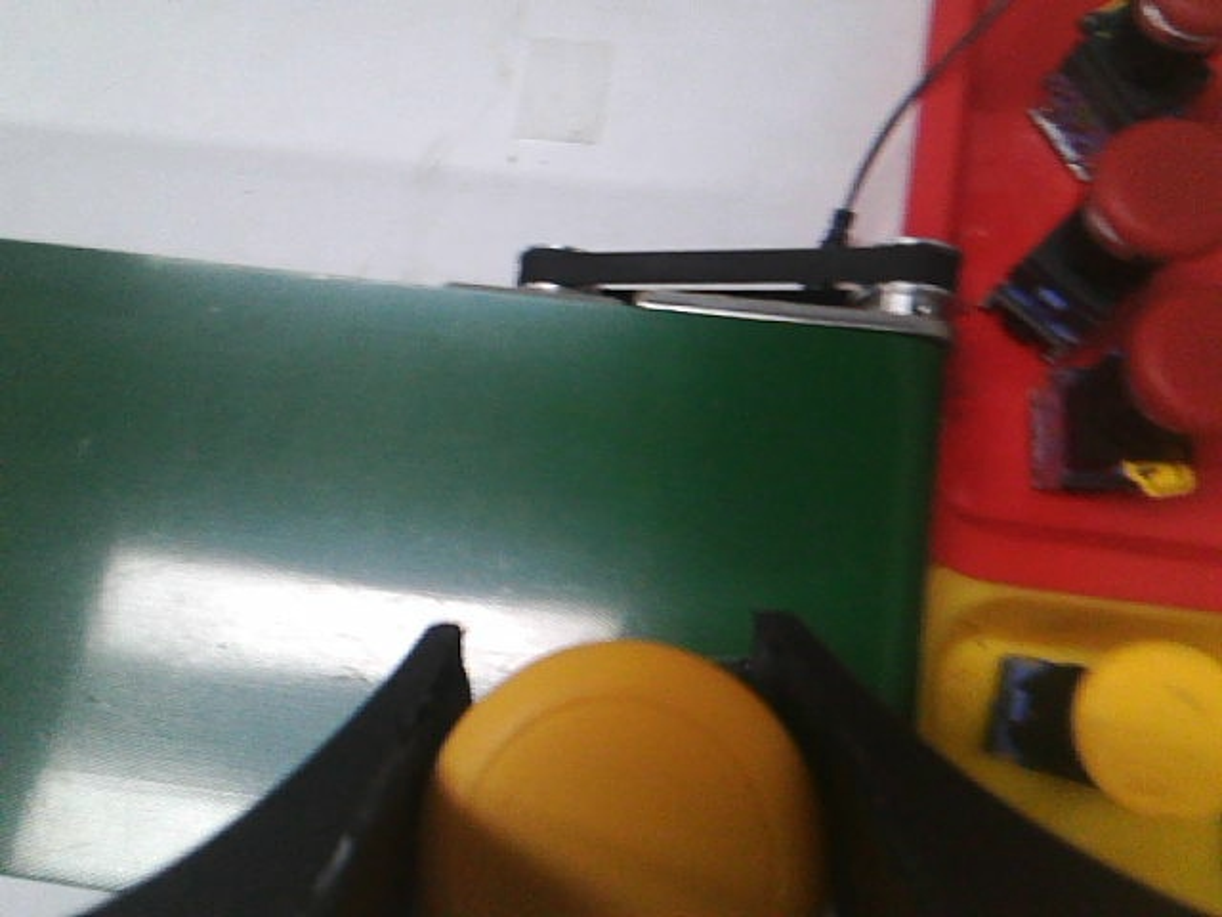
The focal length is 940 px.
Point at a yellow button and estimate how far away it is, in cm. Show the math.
Pixel: (1148, 705)
Edges: (1147, 642), (1147, 812)
Size in the image = 812 - 642 = 170 px
True size ~ 3.5 cm
Distance from the camera = focal length * true size / size in the image = 940 * 3.5 / 170 = 19.4 cm
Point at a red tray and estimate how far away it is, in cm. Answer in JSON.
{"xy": [990, 182], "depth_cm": 31.7}
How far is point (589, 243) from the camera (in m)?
0.320
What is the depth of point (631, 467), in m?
0.225
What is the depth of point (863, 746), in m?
0.082
